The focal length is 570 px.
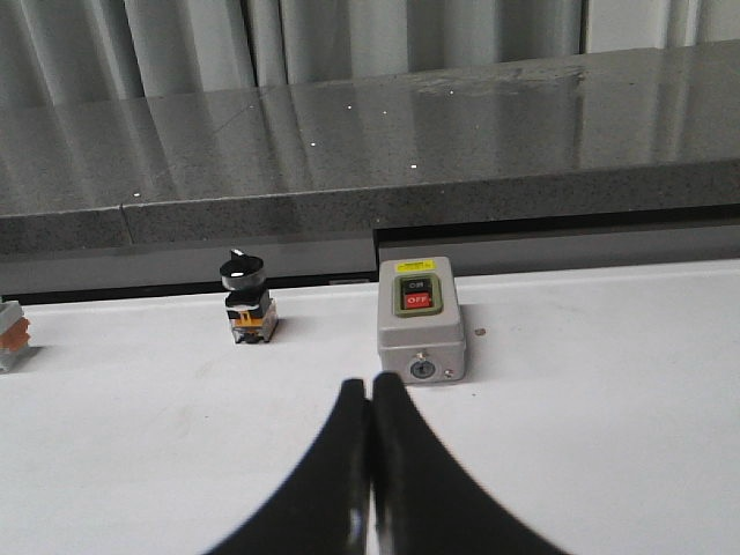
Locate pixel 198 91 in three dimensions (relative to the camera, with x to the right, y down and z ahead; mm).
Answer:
(-319, -327, 1089)

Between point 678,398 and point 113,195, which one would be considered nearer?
point 678,398

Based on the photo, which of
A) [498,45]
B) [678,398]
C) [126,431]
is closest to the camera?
[678,398]

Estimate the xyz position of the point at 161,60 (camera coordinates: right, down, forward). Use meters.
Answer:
(-0.382, -0.379, 1.071)

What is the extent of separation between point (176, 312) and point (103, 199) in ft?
0.416

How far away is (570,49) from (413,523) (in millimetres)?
1085

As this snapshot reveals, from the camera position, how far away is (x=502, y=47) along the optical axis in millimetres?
1032

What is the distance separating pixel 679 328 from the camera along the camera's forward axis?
1.385 ft

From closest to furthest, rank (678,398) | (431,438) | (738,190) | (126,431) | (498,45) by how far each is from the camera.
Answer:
(431,438) < (678,398) < (126,431) < (738,190) < (498,45)

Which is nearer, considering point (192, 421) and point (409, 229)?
point (192, 421)

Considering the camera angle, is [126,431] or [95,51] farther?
[95,51]

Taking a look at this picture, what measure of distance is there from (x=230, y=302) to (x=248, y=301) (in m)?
0.014

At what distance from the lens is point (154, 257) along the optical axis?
0.543 m

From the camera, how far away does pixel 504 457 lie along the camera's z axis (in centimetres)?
33.1

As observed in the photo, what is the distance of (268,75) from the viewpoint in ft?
3.465

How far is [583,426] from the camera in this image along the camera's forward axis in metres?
0.346

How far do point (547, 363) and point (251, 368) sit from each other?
21.8 centimetres

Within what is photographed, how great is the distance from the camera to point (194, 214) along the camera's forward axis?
0.507m

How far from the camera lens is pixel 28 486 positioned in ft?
1.148

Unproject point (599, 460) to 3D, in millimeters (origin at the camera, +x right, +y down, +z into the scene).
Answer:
(131, 110, 322)

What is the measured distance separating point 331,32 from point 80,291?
0.698m

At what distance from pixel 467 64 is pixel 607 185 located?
2.233ft

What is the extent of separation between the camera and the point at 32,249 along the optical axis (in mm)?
534
